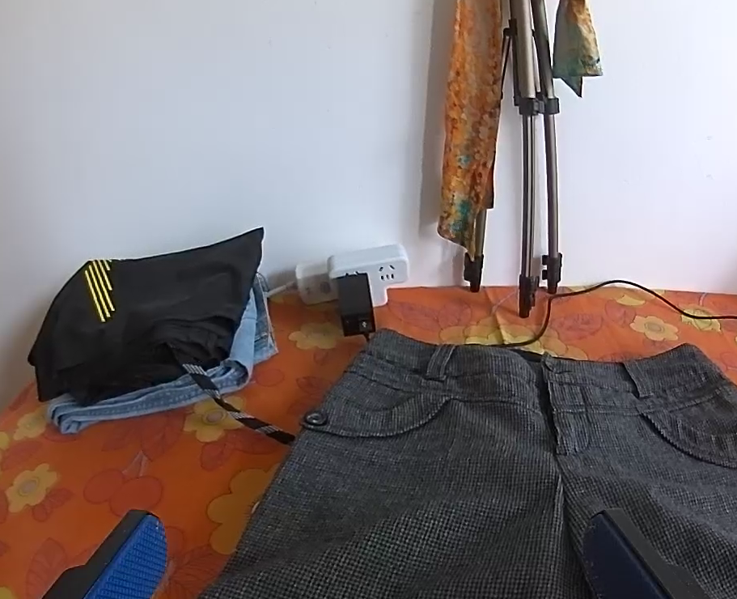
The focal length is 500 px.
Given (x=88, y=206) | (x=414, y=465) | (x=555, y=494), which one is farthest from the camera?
(x=88, y=206)

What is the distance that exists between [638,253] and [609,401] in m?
0.329

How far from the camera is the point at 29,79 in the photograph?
554mm

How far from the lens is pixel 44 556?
297 millimetres

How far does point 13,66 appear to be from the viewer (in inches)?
21.36

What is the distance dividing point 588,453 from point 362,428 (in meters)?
0.181

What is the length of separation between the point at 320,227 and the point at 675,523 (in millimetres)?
527

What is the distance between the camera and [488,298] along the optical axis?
636 mm

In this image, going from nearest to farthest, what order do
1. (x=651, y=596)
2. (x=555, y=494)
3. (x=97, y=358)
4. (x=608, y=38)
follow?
(x=651, y=596)
(x=555, y=494)
(x=97, y=358)
(x=608, y=38)

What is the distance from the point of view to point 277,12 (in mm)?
529

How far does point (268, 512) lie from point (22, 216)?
657mm

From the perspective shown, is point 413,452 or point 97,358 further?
point 97,358

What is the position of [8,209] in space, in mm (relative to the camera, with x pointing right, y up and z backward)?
(-577, 167, -643)

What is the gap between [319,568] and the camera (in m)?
0.255

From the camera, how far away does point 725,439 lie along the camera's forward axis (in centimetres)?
33.4

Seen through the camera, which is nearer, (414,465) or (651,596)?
(651,596)

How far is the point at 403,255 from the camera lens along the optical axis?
0.588 meters

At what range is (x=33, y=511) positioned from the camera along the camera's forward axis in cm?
34.2

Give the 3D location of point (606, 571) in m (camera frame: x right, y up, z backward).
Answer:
(0.049, -0.054, -0.082)

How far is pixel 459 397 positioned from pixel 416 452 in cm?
7.9

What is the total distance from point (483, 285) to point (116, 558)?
0.630 metres

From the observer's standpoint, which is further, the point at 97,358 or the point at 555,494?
the point at 97,358

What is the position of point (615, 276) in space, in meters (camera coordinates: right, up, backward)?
(0.351, 0.041, -0.651)
